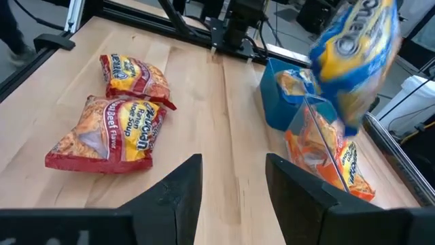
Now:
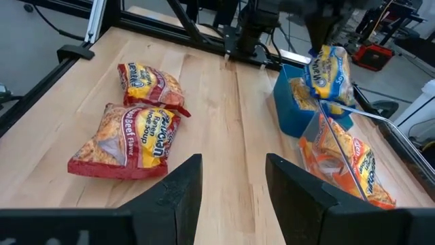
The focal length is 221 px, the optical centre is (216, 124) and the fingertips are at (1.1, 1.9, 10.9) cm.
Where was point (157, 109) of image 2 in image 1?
[141, 102]
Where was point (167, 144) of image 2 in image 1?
[152, 137]
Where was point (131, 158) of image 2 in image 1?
[114, 151]
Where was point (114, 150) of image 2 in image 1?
[95, 144]
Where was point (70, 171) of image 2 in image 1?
[48, 165]
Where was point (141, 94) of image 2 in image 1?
[124, 86]
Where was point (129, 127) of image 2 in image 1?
[111, 120]
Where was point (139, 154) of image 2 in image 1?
[122, 147]
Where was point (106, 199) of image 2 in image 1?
[88, 193]
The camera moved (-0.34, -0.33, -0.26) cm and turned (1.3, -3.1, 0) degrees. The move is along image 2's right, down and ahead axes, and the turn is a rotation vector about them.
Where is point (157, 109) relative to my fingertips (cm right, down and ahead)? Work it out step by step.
Match in image 1: (141, 102)
Lens distortion: small
With the camera's turn undone = (141, 102) rotated by (-1.3, 3.1, 0) degrees = (154, 107)
Shift in x = 154 - 157 = -3 px, too small to triangulate
Depth: about 33.1 cm
Right of the camera: about -8.9 cm
Down from the camera: about -2.1 cm
Offset = (right, down, depth) - fingertips = (-8.9, -2.1, 33.1) - (1.1, 1.9, 10.9) = (-10.0, -4.0, 22.2) cm
Would closing now pinch that exact spot? no
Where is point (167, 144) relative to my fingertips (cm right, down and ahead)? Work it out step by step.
Match in image 1: (152, 137)
Lens distortion: small
With the camera's turn undone = (152, 137) rotated by (-1.3, 3.1, 0) degrees = (165, 142)
Shift in x = 165 - 167 = -2 px, too small to triangulate
Depth: about 30.3 cm
Right of the camera = (x - centre x) * depth / focal length = (167 - 216) * 30.3 / 221 = -6.7 cm
Down from the camera = (y - centre y) * depth / focal length = (144 - 124) * 30.3 / 221 = 2.7 cm
Offset = (right, down, depth) - fingertips = (-6.7, 2.7, 30.3) - (1.1, 1.9, 10.9) = (-7.8, 0.8, 19.4) cm
Would closing now pinch that exact spot? no
